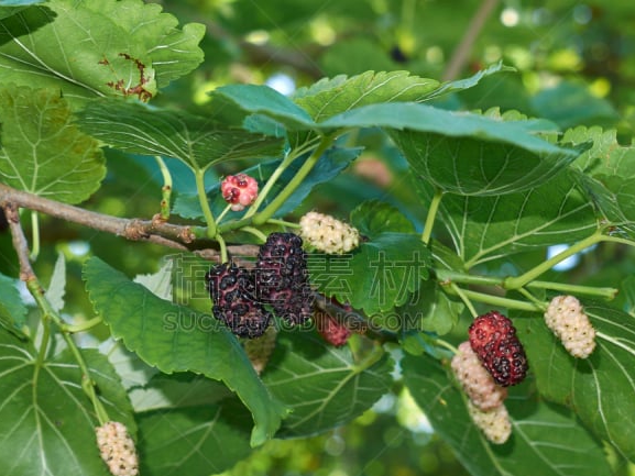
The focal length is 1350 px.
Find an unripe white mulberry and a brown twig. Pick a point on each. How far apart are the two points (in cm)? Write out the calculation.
Unripe white mulberry: at (477, 378), depth ≈ 35.1 cm
Brown twig: at (40, 202), depth ≈ 33.2 cm
Difference in the image plane ≈ 11.9 cm
Depth difference = 35.1 - 33.2 = 1.9 cm
Distance = √(difference in the image plane² + depth difference²) = √(11.9² + 1.9²) = 12.1 cm
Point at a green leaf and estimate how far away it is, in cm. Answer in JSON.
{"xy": [529, 468], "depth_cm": 40.0}
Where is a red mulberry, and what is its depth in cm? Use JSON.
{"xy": [284, 277], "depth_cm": 30.1}
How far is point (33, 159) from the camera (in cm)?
34.5
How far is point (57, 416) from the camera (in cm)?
34.6
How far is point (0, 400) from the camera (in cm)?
34.4
